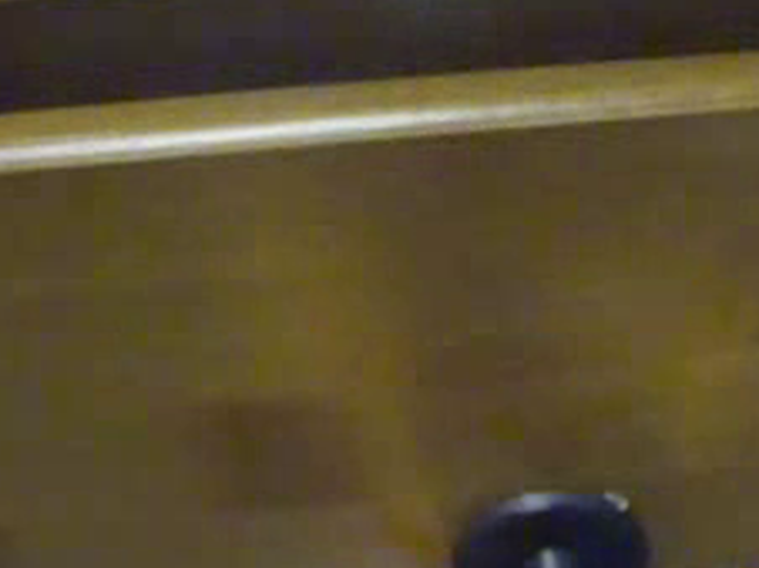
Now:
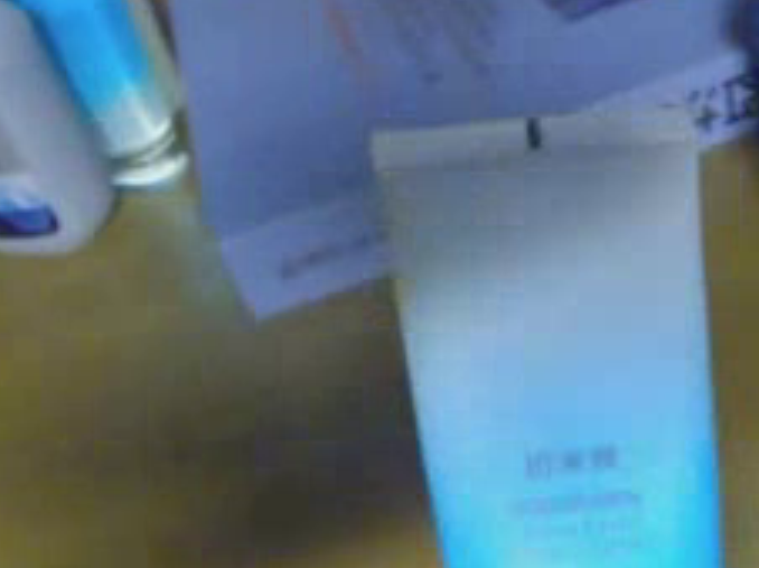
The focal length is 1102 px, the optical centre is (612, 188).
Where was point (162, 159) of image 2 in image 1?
out of view
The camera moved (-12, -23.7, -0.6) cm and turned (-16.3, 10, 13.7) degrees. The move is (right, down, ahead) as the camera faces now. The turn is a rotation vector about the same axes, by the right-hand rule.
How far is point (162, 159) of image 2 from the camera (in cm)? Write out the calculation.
In image 1: out of view, so can't triangulate
Estimated depth ≈ 34.6 cm
